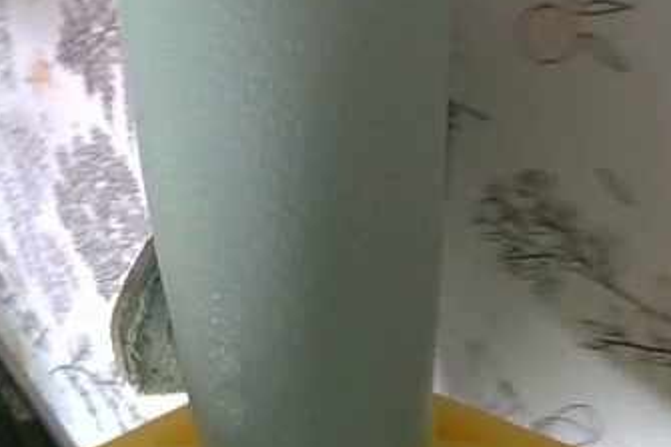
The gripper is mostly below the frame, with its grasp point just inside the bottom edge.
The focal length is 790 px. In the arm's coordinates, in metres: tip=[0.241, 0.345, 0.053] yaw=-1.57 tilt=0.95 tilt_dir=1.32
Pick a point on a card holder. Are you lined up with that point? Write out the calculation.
Card holder: at (277, 119)
Spot straight below the gripper: (524, 337)
Gap right in the image: about 0.023 m (measured in the arm's xy plane; from this camera angle, the point appears left of the landing spot)
Gap up in the image: about 0.046 m
Image right, in the arm's axes = (cos(yaw), sin(yaw)) = (cos(-1.57), sin(-1.57)) = (0.001, -1.000)
Image up, in the arm's axes = (-sin(yaw), cos(yaw)) = (1.000, 0.001)
Move = gap right * image right + gap up * image up = 0.023 * (0.001, -1.000) + 0.046 * (1.000, 0.001) = (0.046, -0.023) m
Target = tip + move = (0.241, 0.345) + (0.046, -0.023) = (0.287, 0.322) m
Distance to move = sqrt(0.046^2 + (-0.023)^2) = 0.051 m
Lined up (within 0.02 m)? 0.051 >= 0.02, so no
